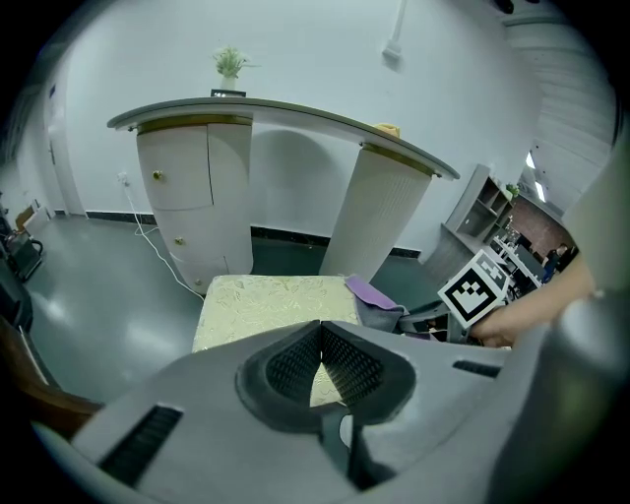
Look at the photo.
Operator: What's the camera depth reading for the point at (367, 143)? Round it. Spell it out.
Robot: forty centimetres
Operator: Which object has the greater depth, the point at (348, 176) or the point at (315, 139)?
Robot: the point at (348, 176)
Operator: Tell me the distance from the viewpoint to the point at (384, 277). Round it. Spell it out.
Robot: one hundred eight centimetres
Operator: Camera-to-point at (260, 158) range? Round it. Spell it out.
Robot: seventy-two centimetres
